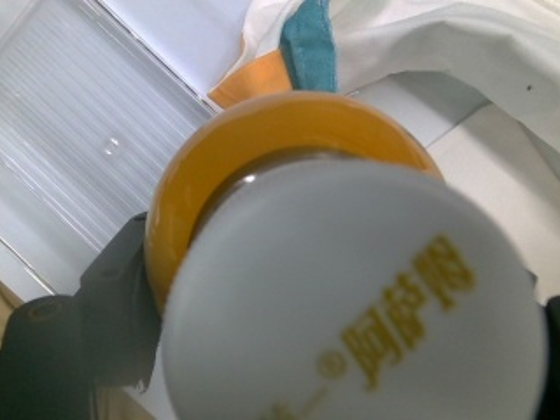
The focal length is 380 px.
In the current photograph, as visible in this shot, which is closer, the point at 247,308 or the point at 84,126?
the point at 247,308

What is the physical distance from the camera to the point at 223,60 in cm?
29.6

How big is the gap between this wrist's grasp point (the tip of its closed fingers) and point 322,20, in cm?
13.9

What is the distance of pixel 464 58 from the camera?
24.4cm

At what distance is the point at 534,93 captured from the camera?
22.6 centimetres

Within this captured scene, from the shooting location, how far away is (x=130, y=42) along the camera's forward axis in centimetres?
29.5

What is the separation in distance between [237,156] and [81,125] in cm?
27.3

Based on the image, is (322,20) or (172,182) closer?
(172,182)

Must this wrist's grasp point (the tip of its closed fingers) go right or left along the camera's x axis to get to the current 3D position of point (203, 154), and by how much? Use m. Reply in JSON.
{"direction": "left", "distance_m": 0.018}

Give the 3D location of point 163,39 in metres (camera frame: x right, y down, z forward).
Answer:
(-0.093, -0.136, 0.296)

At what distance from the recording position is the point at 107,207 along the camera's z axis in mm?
309

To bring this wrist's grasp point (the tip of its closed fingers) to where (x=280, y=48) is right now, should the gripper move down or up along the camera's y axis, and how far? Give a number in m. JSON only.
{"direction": "up", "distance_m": 0.100}

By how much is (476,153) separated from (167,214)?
27.9 cm

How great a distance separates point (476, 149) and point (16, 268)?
392mm

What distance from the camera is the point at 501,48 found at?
0.215 metres

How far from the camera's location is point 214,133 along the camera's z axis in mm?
87

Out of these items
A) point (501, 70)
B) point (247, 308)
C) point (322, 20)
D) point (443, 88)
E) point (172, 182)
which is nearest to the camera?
point (247, 308)

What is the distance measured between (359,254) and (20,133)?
34.2 centimetres

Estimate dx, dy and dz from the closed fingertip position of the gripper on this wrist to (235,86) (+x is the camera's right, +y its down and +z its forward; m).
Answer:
(-0.028, -0.081, 0.115)

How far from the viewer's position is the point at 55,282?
31.6 cm

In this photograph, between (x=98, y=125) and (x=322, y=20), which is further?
(x=98, y=125)

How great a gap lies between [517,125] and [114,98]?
1.024 ft

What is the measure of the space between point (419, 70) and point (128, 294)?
0.284 m

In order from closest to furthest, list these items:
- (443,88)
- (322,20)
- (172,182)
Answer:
(172,182)
(322,20)
(443,88)

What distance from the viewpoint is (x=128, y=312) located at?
3.10 inches

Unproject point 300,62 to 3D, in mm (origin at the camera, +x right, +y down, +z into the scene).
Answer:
(11, -86, 222)

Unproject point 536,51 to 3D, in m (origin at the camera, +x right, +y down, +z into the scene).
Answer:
(0.134, -0.083, 0.208)
